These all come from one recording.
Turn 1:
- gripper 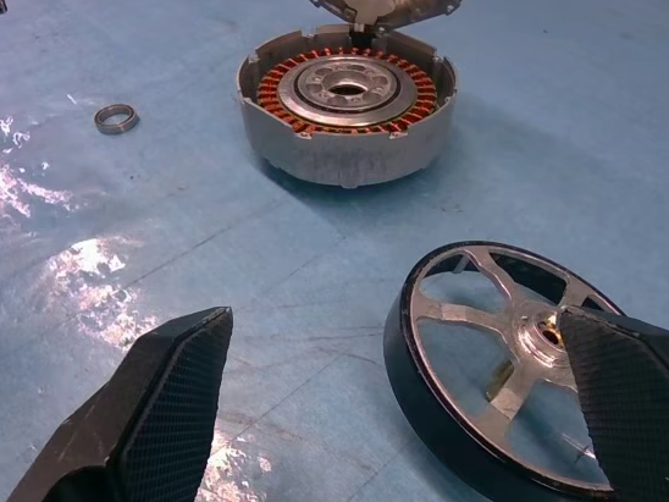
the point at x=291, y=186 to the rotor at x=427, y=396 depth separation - 10.0 cm
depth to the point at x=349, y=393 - 15.1 cm
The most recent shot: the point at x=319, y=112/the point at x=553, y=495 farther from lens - the point at x=319, y=112
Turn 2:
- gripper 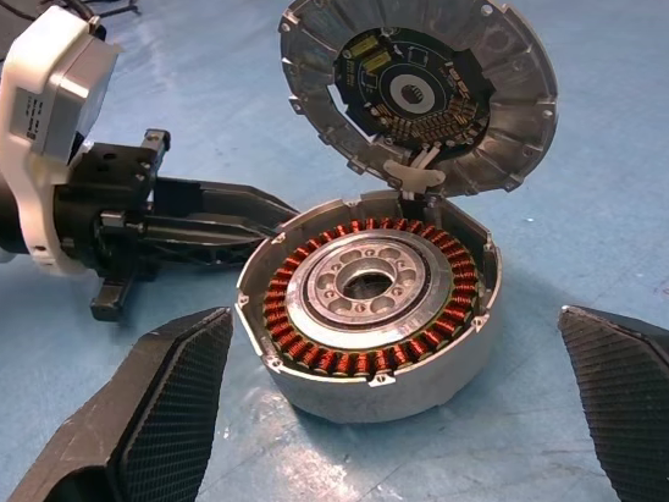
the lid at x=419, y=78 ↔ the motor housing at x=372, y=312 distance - 7.8 cm
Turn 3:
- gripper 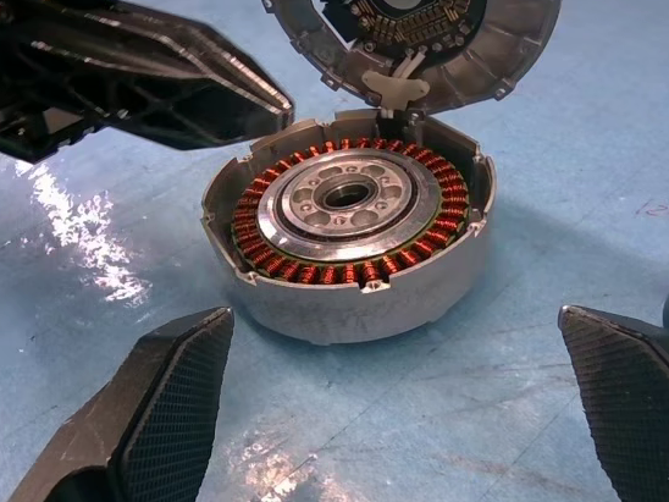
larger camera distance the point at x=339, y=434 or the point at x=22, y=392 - the point at x=22, y=392
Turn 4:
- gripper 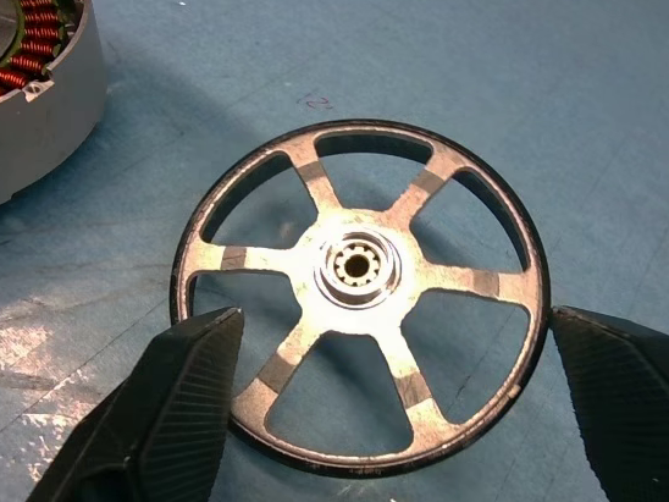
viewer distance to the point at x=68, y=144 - 12.1 cm
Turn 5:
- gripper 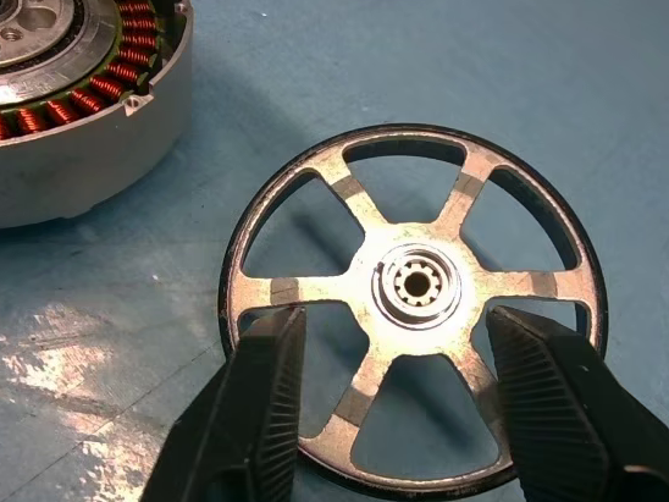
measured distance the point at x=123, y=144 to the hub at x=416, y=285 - 7.1 cm
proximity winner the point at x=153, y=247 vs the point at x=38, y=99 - the point at x=38, y=99
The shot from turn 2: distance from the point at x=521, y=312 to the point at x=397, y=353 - 6.5 cm
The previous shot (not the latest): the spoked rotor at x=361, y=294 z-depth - 9.9 cm
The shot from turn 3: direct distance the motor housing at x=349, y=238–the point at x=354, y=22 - 7.7 cm
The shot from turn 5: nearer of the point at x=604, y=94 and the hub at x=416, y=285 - the hub at x=416, y=285
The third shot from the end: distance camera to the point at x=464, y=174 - 16.6 cm
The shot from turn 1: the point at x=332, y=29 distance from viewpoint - 24.2 cm
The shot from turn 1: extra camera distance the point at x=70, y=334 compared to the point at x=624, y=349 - 8.7 cm
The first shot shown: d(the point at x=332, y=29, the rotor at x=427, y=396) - 19.4 cm
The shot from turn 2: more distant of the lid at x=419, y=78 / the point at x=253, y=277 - the point at x=253, y=277
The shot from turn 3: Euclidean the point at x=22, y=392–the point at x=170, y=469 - 11.9 cm
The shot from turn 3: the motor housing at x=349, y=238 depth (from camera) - 14.5 cm
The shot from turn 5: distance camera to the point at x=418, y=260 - 11.0 cm
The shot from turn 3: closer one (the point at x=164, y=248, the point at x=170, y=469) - the point at x=170, y=469
